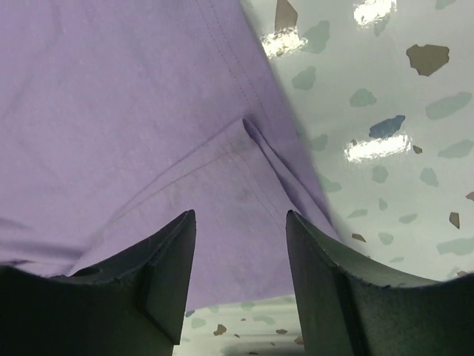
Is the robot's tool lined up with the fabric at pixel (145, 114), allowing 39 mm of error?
Nope.

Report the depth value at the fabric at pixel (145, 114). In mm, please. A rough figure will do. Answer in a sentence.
I'd estimate 195 mm.

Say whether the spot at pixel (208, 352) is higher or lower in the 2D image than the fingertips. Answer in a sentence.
In the 2D image, the spot at pixel (208, 352) appears lower than the fingertips.

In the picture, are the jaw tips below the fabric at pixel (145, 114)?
Yep.

